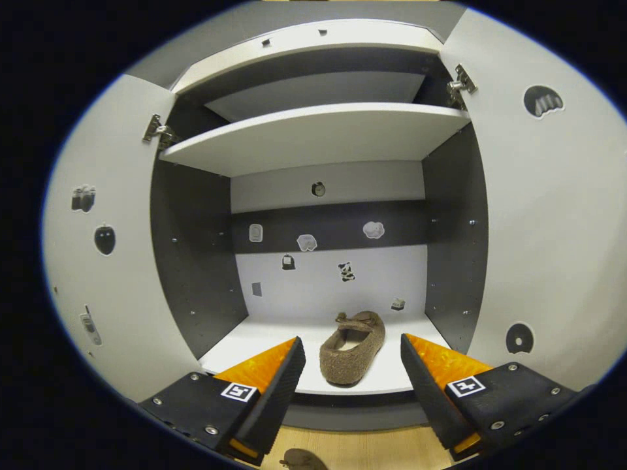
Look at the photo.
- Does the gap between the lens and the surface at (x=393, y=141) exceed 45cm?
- No
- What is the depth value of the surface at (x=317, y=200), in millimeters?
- Approximately 503mm
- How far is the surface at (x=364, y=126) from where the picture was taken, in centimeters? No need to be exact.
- Approximately 28cm
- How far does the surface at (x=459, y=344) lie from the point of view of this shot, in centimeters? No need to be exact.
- Approximately 25cm
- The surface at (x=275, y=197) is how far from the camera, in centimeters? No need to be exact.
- Approximately 52cm
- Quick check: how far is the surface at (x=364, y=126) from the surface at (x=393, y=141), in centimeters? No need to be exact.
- Approximately 9cm
